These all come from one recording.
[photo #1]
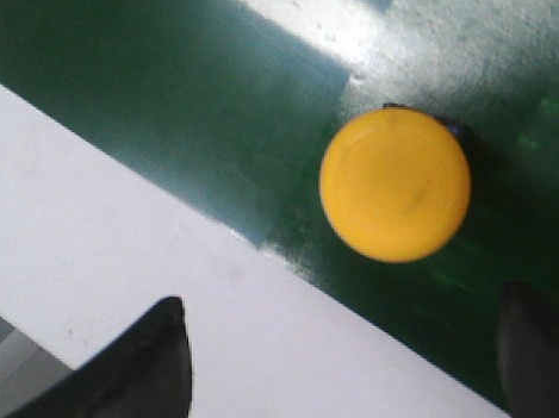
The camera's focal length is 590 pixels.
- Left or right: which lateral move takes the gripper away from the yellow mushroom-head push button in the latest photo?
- left
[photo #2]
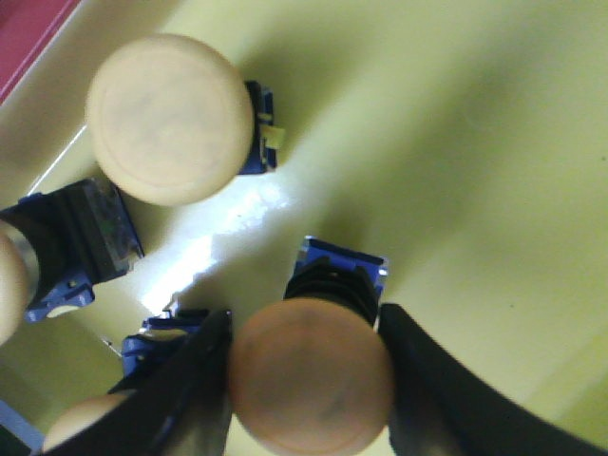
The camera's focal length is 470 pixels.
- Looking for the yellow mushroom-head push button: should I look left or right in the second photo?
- left
